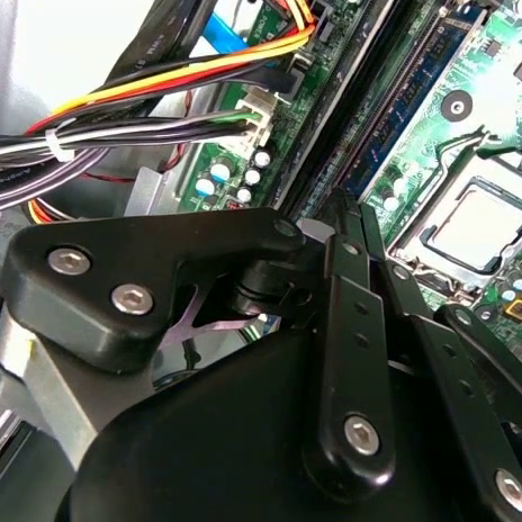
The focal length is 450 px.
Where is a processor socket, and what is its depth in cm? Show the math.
Location: (488, 207)
Opposite edges: (435, 272), (519, 169)
Apparent size = sqrt((519 - 435)^2 + (272 - 169)^2) = 133 px
Real size ≈ 5.6 cm
Depth = focal length * real size / apparent size = 450 * 5.6 / 133 = 18.9 cm
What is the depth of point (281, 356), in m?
0.083
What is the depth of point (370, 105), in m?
0.168
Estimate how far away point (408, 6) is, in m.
0.146
